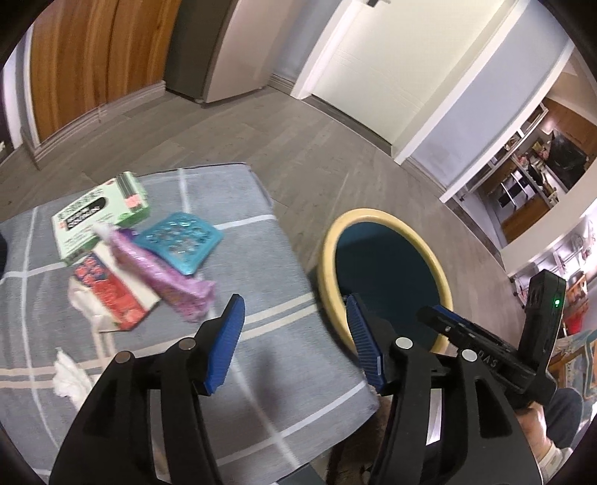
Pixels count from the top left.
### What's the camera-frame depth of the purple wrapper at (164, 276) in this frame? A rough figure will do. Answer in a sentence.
The distance from the camera to the purple wrapper at (164, 276) is 6 inches.

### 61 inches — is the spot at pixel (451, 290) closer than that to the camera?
Yes.

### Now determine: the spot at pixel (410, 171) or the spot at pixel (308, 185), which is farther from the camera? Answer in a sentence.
Ranking the spot at pixel (410, 171) and the spot at pixel (308, 185) by depth, the farther comes out as the spot at pixel (410, 171).

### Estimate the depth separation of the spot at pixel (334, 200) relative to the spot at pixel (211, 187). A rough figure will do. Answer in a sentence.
Along the depth axis, the spot at pixel (334, 200) lies beyond the spot at pixel (211, 187) by 19 inches.

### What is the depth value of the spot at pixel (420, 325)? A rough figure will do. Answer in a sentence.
The spot at pixel (420, 325) appears at a camera distance of 14 inches.

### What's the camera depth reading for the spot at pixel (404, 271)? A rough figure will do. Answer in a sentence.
The spot at pixel (404, 271) is at a depth of 16 inches.

